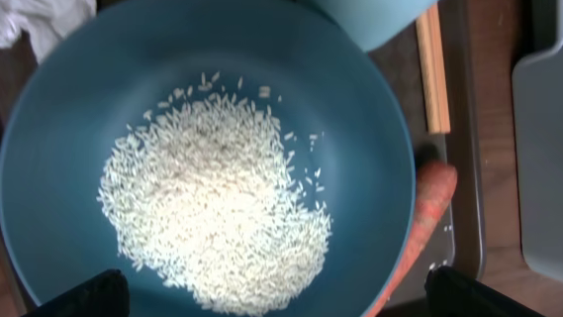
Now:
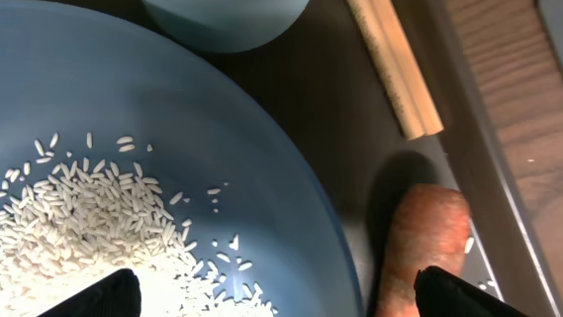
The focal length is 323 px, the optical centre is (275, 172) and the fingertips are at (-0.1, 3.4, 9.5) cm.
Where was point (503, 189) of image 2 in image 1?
[473, 175]
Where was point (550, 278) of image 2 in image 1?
[484, 229]
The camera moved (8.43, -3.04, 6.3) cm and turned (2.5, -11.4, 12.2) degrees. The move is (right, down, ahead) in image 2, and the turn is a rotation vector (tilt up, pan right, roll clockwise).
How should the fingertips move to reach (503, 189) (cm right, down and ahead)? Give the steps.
Match in image 1: (473, 175)
Lens distortion: small
With the camera's turn undone = (473, 175) rotated by (-2.5, 11.4, -12.2) degrees = (571, 134)
Disparity in x = 571 - 503 = 68 px
Pixels from centre = 571 - 275 = 296 px
Depth = (focal length * move right - pixels from centre * move ahead) / disparity = (323 * 8.43 - 296 * 6.3) / 68 = (2722.89 - 1864.8) / 68 = 858.09 / 68 = 12.6 cm
Right of the camera = (x - centre x) * depth / focal length = (503 - 275) * 12.6 / 323 = 8.9 cm
Down from the camera = (y - centre y) * depth / focal length = (189 - 172) * 12.6 / 323 = 0.7 cm
From the fingertips = (right, down, depth) - fingertips = (8.9, 0.7, 12.6) - (-0.1, 3.4, 9.5) = (9.0, -2.7, 3.1) cm
Is that point where the fingertips would close? no
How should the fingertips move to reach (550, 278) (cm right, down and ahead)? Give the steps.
Match in image 1: (484, 229)
Lens distortion: small
With the camera's turn undone = (484, 229) rotated by (-2.5, 11.4, -12.2) degrees = (603, 193)
Disparity in y = 193 - 278 = -85 px
Pixels from centre = 193 - 172 = 21 px
Depth = (focal length * move down - pixels from centre * move ahead) / disparity = (323 * (-3.04) - 21 * 6.3) / (-85) = (-981.92 - 132.3) / (-85) = -1114.22 / (-85) = 13.1 cm
Right of the camera: about 11.3 cm
Down from the camera: about 4.4 cm
From the fingertips = (right, down, depth) - fingertips = (11.3, 4.4, 13.1) - (-0.1, 3.4, 9.5) = (11.4, 1.0, 3.6) cm
Is that point where the fingertips would close? no
